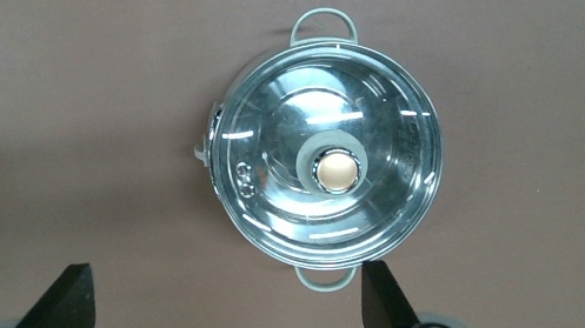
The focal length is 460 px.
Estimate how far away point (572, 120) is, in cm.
59.9
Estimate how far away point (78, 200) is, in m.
0.601
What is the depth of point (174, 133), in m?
0.596
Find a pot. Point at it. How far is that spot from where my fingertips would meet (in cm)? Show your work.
Where the fingertips would meet: pixel (228, 269), depth ≈ 16.4 cm
Pot: pixel (319, 152), depth ≈ 42.5 cm
Ahead = object depth - fingertip depth = 42.5 - 16.4 = 26.1 cm
Right of the fingertips ≈ 6.8 cm
Down from the fingertips ≈ -1.5 cm
Straight-line distance = √(ahead² + right² + down²) = √(26.1² + 6.8² + (-1.5)²) = 27.0 cm
